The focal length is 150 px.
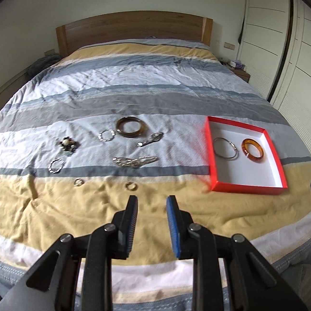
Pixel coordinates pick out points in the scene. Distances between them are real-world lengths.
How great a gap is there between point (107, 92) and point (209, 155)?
1.477 feet

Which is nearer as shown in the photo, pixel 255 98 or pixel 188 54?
pixel 255 98

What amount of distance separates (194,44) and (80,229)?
1.702m

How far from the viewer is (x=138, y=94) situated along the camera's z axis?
1.682 feet

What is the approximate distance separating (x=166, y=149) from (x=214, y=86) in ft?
1.705

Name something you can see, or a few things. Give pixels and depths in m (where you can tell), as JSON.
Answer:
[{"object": "bed", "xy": [154, 100], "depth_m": 0.482}, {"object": "dark brown bangle", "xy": [131, 127]}, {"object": "tangled silver chain", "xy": [135, 161]}, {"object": "small beaded ring", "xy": [106, 136]}]

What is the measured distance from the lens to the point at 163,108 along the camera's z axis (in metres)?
0.451

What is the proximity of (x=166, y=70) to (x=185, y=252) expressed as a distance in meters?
0.857

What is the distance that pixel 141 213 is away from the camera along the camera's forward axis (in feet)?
0.777

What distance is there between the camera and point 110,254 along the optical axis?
0.061m

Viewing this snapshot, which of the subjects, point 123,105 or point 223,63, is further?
point 223,63

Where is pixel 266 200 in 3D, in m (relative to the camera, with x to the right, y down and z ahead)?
(0.245, 0.096, 0.246)

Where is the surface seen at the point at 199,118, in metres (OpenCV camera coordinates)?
(0.130, -0.109, 0.416)

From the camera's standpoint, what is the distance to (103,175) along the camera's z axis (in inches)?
11.10

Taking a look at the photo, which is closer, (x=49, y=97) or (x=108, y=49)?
(x=49, y=97)

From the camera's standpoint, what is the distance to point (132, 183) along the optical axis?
0.277 meters

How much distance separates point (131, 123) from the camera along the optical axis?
396 mm

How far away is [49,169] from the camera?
0.925 feet
